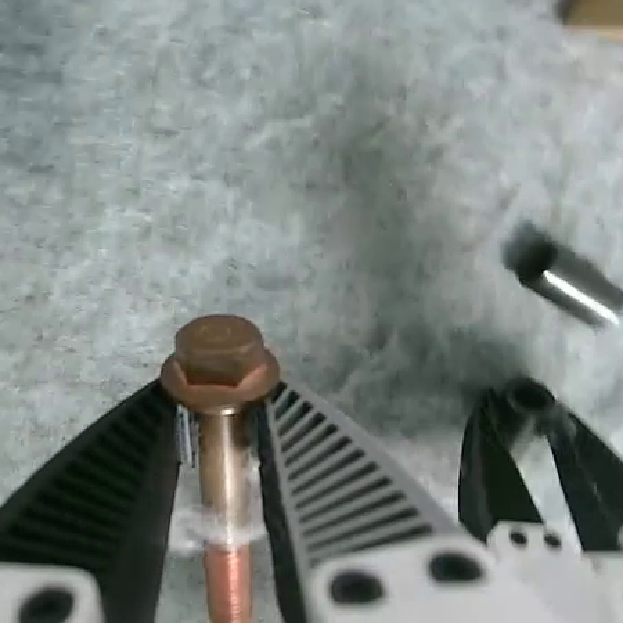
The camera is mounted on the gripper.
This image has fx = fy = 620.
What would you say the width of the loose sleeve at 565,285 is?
0.8 inches
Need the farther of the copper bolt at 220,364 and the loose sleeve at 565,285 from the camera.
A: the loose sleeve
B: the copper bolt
A
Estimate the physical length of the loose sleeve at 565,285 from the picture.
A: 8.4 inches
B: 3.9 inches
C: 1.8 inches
C
